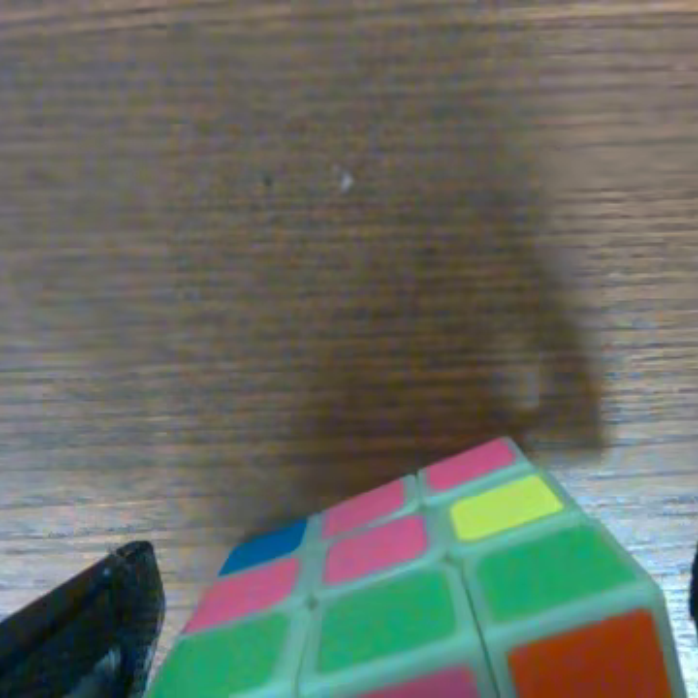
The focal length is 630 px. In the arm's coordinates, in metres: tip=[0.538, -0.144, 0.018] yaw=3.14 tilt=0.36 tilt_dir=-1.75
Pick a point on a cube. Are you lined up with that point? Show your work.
Cube: at (450, 590)
Going straight down, the gripper lands at: (407, 577)
Offset right in the picture ≈ 0.004 m
Offset up in the picture ≈ 0.006 m (as if seen from straight overhead; perspective puts the point's pixel below the landing spot)
Picture right, in the arm's axes = (cos(yaw), sin(yaw)) = (cos(3.14), sin(3.14)) = (-1.000, 0.002)
Picture up, in the arm's axes = (-sin(yaw), cos(yaw)) = (-0.002, -1.000)
Move = offset right × picture right + offset up × picture up = 0.004 × (-1.000, 0.002) + 0.006 × (-0.002, -1.000) = (-0.004, -0.006) m
Goal = tip + move = (0.538, -0.144) + (-0.004, -0.006) = (0.534, -0.150) m
Length of the move = √((-0.004)² + (-0.006)²) = 0.007 m
Lined up (within 0.02 m)? 0.007 < 0.02, so yes
